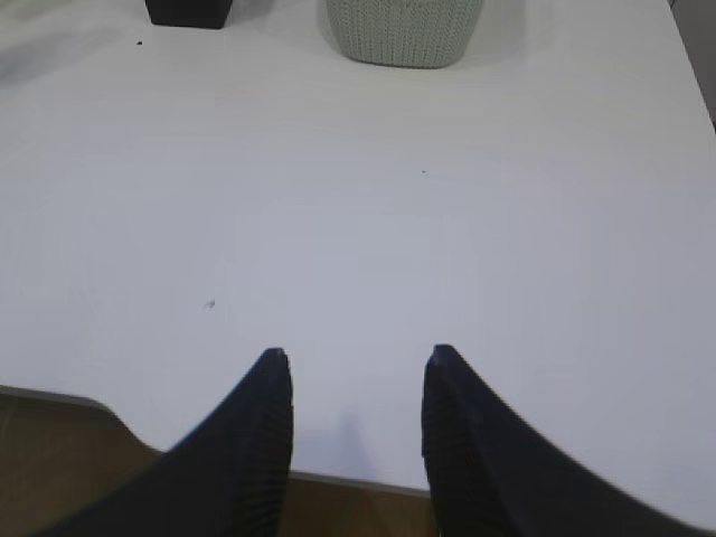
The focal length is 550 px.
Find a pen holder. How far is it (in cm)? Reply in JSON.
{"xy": [423, 34], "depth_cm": 48.8}
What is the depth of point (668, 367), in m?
0.35
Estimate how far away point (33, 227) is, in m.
0.41
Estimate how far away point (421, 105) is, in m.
0.50
